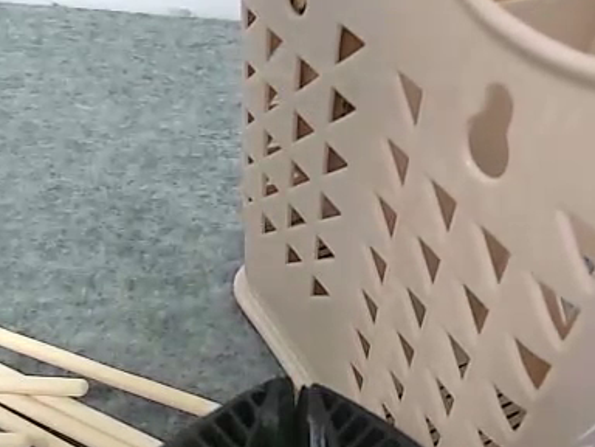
Input: Is the spot at pixel x=566, y=19 located more distant from the camera compared to the spot at pixel x=547, y=317?
Output: yes
Input: I'd like to know which is nearer the camera: the spot at pixel x=137, y=25 or the spot at pixel x=192, y=148.
Output: the spot at pixel x=192, y=148
Input: I want to know how far the spot at pixel x=578, y=45 is from the camera. Give it in m.
Output: 0.174 m
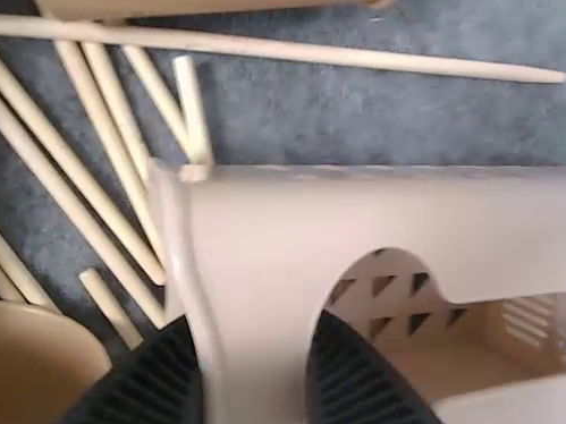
Input: I want to know how far the spot at pixel x=385, y=51 is from the camera. Give it in m.
Output: 0.186 m
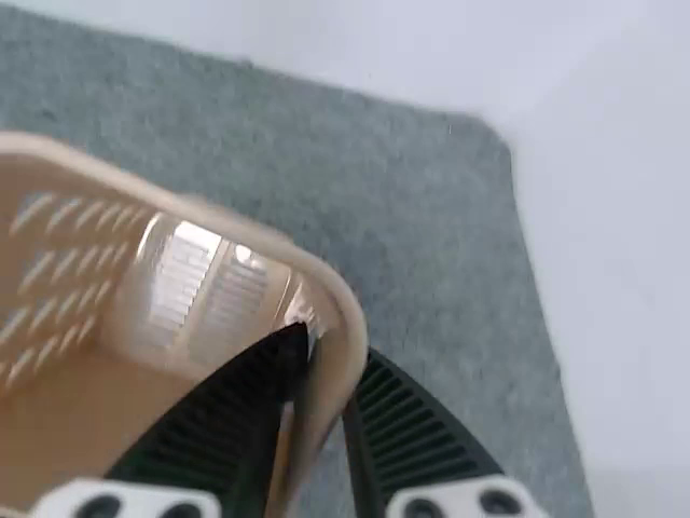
Input: I want to know how far the spot at pixel x=214, y=15 is from the camera. Give it in m.
Output: 0.446 m
